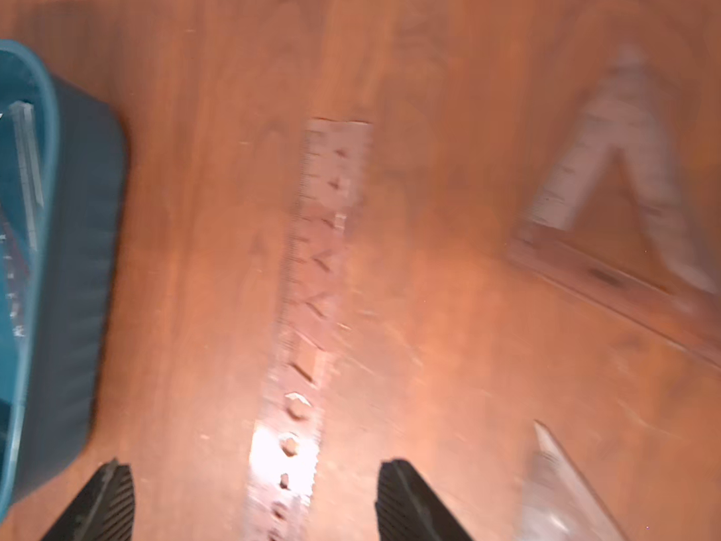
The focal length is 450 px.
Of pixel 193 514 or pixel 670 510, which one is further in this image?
pixel 193 514

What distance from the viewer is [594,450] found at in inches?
7.75

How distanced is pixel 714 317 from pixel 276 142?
7.17 inches

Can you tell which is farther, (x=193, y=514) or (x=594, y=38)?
(x=193, y=514)

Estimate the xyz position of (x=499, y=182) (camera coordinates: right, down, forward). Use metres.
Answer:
(0.054, -0.035, 0.200)

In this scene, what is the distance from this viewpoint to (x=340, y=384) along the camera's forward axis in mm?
216

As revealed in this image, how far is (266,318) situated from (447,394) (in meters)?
0.088

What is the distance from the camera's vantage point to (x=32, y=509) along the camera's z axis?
0.857 ft

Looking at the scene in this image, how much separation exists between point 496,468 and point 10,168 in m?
0.323

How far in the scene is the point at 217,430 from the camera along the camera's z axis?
0.756ft

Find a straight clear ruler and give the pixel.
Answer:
(313, 328)

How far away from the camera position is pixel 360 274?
21.3cm

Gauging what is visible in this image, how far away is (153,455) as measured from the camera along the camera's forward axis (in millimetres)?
239

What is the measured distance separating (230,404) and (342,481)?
0.212 feet

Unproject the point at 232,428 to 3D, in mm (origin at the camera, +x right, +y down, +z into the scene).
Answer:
(-68, 76, 229)

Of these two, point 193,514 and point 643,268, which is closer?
point 643,268

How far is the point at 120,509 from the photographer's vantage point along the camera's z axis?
0.084 metres

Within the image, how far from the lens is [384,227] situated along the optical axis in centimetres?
21.0
